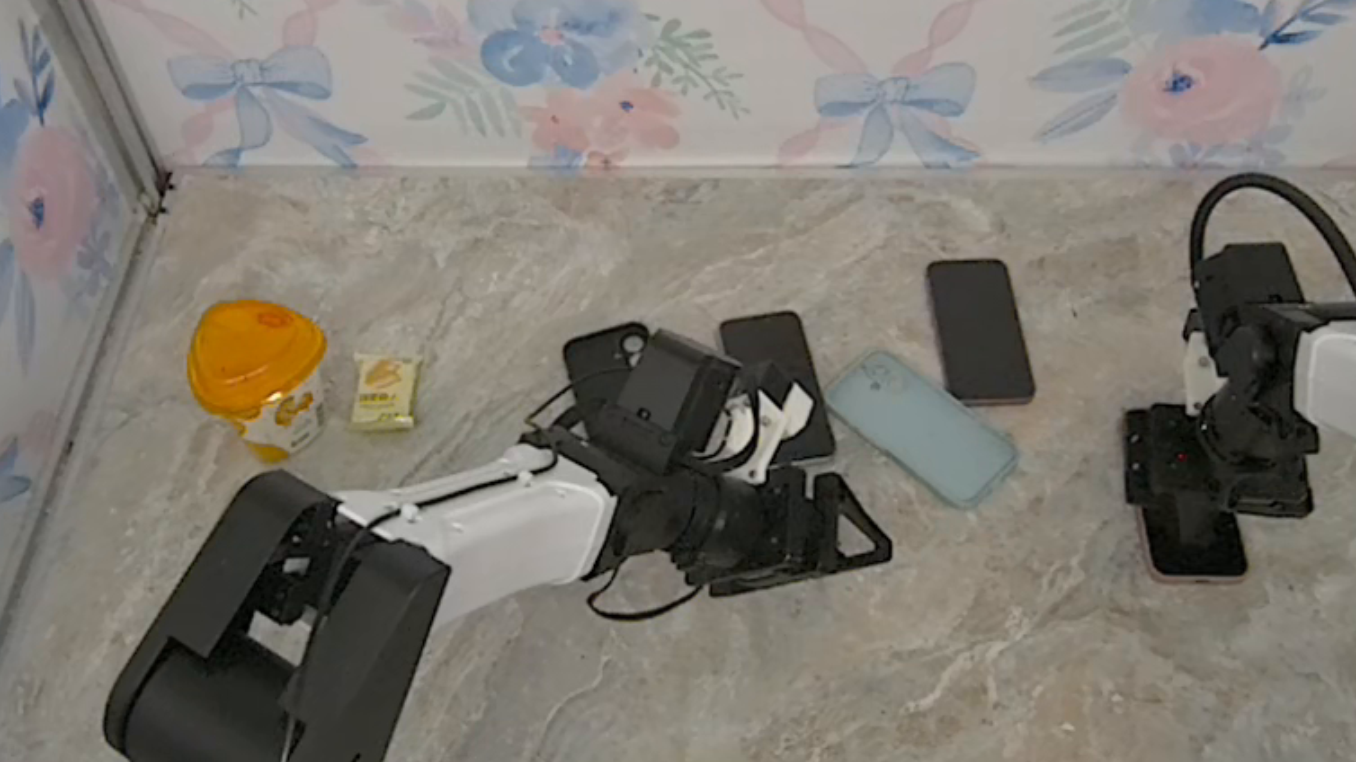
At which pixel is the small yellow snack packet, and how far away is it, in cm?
(382, 390), 106.4 cm
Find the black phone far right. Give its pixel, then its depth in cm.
(984, 358), 109.7 cm
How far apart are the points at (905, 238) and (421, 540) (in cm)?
72.2
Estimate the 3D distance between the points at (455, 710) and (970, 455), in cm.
43.2
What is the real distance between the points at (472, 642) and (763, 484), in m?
0.257
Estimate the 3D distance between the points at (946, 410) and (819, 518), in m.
0.265
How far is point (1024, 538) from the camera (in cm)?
100.6
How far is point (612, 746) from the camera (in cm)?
90.0
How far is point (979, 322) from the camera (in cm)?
112.5
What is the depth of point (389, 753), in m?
0.512
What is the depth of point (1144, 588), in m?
0.977
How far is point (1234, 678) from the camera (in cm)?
93.3
